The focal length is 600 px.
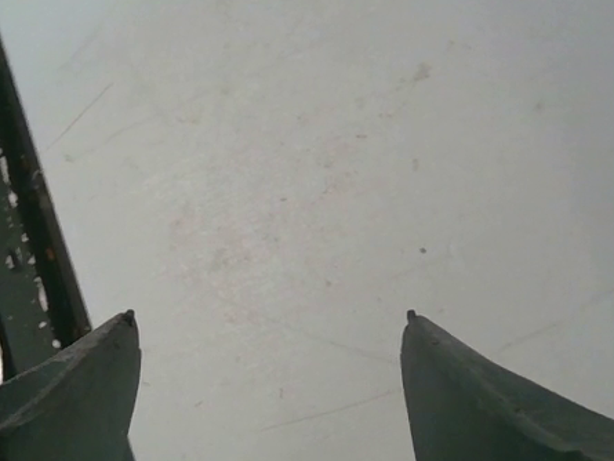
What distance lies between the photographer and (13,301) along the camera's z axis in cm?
41.9

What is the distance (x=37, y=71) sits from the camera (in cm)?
43.1

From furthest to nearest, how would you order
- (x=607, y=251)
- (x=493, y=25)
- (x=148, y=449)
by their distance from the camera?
(x=148, y=449) > (x=493, y=25) > (x=607, y=251)

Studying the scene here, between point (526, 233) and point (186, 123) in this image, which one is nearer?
point (526, 233)

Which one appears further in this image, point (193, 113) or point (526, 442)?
point (193, 113)

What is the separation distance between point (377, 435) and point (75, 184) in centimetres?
26.8

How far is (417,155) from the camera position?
1.210 feet

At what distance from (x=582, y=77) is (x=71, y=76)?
1.106 ft

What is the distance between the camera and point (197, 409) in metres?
0.386

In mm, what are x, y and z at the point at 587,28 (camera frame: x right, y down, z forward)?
(160, -116, 354)

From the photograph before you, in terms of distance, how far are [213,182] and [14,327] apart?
183mm

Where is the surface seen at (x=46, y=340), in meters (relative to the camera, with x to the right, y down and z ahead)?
(-0.186, 0.078, 0.411)

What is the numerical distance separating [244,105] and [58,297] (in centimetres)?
19.2

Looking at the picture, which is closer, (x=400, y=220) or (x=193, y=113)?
(x=400, y=220)

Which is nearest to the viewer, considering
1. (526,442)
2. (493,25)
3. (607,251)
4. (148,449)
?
(526,442)

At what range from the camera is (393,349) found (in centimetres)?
36.2

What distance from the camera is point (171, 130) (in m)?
0.405

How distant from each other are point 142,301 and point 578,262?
0.274 meters

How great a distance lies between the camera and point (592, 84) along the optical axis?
1.151ft

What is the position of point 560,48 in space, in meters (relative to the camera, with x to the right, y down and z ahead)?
(0.146, -0.105, 0.356)

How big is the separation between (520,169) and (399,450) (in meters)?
0.182

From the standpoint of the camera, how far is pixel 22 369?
413mm

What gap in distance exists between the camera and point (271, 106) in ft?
1.282
